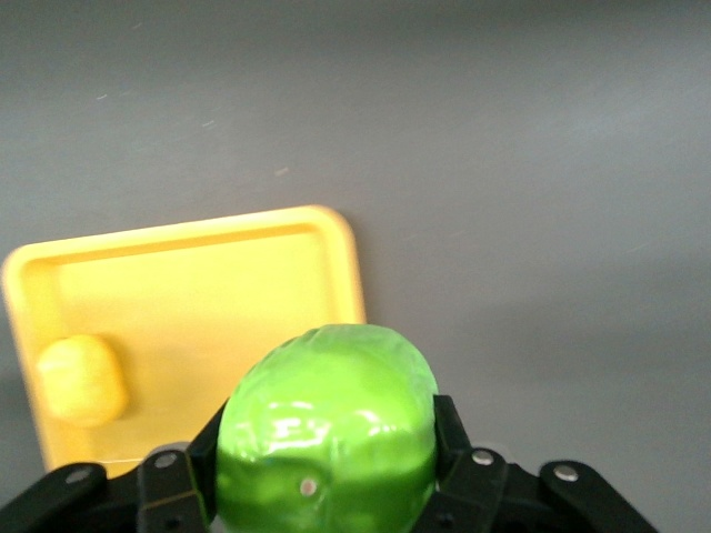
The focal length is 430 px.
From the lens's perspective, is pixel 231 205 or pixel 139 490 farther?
pixel 231 205

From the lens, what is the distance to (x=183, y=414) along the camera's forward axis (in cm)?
43.4

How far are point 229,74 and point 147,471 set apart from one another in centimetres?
36.0

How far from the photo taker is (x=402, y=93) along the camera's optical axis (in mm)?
378

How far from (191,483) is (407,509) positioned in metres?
0.057

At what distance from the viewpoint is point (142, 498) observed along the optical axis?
0.095m

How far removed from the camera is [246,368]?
423mm

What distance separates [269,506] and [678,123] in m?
0.439

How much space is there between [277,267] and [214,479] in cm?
29.3

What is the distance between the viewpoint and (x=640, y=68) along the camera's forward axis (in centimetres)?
36.5

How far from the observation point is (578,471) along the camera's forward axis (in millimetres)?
101

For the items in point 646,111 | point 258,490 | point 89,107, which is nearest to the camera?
point 258,490

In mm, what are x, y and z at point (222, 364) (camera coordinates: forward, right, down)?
(424, -134, 96)

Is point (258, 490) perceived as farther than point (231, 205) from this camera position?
No

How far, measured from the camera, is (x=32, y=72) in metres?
0.392

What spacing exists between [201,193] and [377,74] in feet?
0.632

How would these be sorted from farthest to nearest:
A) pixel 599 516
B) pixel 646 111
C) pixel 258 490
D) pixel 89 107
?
pixel 89 107
pixel 646 111
pixel 258 490
pixel 599 516

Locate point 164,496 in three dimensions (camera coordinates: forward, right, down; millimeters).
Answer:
(94, -42, 50)

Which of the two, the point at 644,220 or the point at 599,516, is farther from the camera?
the point at 644,220

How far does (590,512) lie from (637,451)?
419mm

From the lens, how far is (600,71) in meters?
0.366

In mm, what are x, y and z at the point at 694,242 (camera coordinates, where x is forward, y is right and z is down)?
(385, 304, -23)

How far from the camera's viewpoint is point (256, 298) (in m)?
0.412
